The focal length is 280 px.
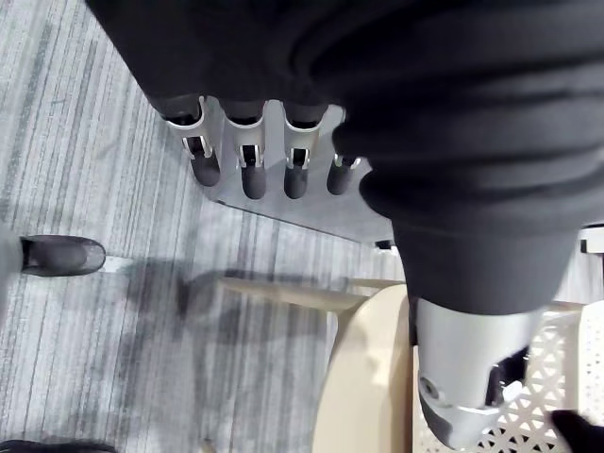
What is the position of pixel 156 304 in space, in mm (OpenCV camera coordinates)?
(-309, 139, 579)

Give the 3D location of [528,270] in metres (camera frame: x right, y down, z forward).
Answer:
(0.046, 0.007, 0.060)

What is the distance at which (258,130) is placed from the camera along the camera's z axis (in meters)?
0.142

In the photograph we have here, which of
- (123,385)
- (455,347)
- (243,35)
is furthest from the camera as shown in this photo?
(123,385)

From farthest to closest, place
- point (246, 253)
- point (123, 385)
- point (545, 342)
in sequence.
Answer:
point (246, 253), point (123, 385), point (545, 342)

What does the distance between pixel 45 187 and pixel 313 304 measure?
1.656 ft

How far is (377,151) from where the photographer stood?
2.43 inches

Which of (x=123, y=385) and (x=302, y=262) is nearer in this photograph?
(x=123, y=385)

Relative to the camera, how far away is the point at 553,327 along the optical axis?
0.809ft

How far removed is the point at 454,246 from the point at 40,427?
713 millimetres

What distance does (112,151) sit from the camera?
55.0 cm

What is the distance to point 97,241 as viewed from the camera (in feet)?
1.742

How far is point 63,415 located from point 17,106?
538 mm

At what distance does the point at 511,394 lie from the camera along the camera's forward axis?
0.323 feet

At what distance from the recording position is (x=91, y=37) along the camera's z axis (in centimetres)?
54.0

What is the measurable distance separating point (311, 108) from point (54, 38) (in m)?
0.687

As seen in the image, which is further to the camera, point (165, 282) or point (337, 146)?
point (165, 282)

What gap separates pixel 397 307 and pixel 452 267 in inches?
10.75

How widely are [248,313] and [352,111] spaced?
68.1cm

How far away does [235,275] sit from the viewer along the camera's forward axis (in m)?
0.677

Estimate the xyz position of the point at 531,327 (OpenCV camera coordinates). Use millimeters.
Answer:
(61, 25, 78)

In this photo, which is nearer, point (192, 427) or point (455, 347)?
point (455, 347)

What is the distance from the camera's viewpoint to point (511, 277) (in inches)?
2.43
